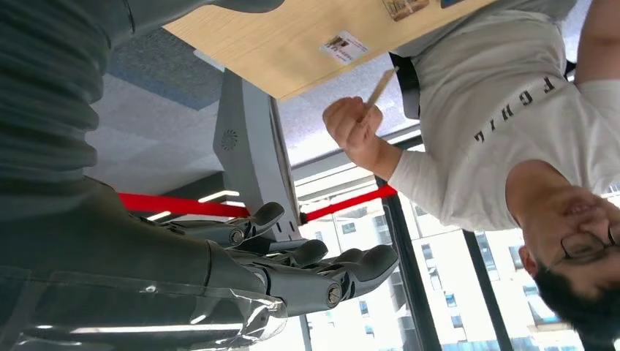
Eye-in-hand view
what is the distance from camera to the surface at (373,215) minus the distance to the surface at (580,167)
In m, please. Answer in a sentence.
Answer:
In this image, the surface at (373,215) is behind the surface at (580,167) by roughly 2.93 metres.
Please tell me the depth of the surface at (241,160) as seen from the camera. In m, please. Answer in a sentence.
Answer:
The distance between the lens and the surface at (241,160) is 1.25 metres.
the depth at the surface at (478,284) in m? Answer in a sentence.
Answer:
Looking through the camera, the surface at (478,284) is about 2.90 metres away.
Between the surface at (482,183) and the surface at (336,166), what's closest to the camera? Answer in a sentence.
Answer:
Comparing the surface at (482,183) and the surface at (336,166), the smaller distance from the camera belongs to the surface at (482,183).
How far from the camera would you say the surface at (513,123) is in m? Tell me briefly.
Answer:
The surface at (513,123) is at a depth of 0.65 metres.
